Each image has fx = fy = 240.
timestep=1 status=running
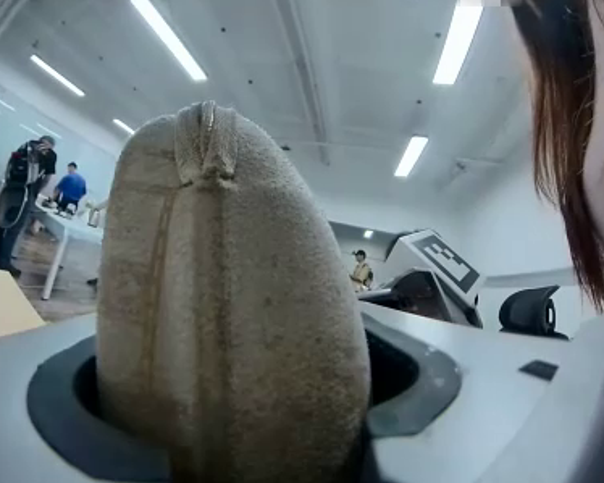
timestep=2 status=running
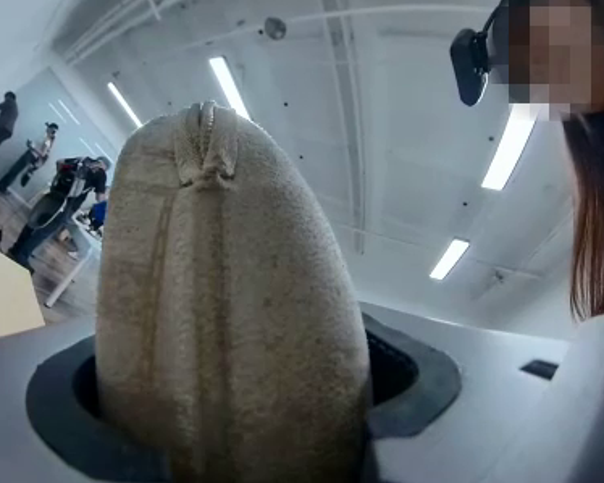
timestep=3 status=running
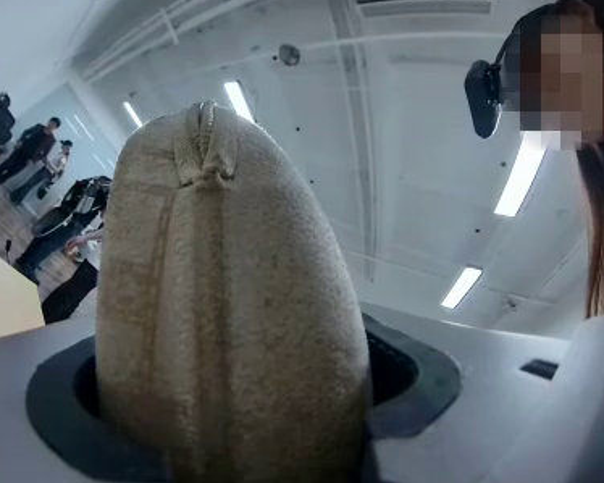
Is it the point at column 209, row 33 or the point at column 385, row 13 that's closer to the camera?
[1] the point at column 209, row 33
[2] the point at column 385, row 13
[2]

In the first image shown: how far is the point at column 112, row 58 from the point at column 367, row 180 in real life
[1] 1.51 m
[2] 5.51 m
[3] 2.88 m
[2]

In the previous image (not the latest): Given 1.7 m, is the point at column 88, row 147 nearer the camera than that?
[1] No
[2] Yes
[1]

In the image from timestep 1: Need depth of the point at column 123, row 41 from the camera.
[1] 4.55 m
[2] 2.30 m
[2]

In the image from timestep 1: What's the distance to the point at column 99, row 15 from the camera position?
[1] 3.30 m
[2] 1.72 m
[2]

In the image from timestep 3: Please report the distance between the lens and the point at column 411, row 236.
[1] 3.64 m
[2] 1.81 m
[1]

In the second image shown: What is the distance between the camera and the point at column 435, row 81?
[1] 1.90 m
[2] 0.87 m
[1]

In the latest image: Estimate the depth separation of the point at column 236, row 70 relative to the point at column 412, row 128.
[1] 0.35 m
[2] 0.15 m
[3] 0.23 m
[1]

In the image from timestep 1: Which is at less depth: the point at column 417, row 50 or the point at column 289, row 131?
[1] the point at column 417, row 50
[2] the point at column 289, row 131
[1]

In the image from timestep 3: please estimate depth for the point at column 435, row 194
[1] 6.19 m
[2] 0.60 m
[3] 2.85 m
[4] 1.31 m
[3]

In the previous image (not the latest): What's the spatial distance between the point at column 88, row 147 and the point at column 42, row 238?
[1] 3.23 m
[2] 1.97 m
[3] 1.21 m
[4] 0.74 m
[1]

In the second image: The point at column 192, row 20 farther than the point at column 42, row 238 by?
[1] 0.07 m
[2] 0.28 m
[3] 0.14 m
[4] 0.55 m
[4]

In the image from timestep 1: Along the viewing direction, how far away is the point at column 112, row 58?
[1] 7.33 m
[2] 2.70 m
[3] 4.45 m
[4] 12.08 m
[2]

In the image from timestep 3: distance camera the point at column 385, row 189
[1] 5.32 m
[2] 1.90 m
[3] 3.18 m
[3]

